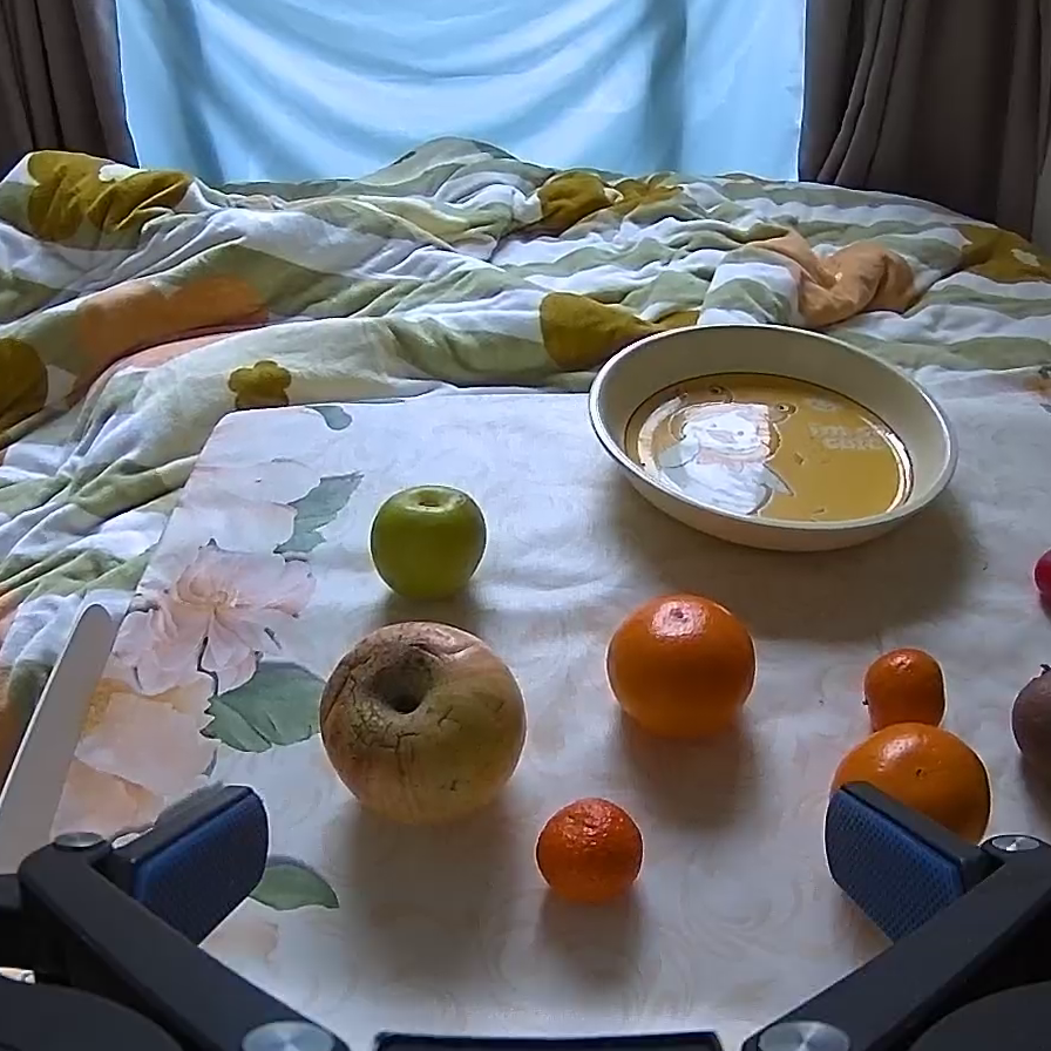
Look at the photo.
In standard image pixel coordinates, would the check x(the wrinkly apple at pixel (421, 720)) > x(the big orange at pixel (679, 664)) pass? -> no
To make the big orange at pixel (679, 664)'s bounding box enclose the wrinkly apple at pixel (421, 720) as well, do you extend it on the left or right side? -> left
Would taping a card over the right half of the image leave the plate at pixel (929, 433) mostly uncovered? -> no
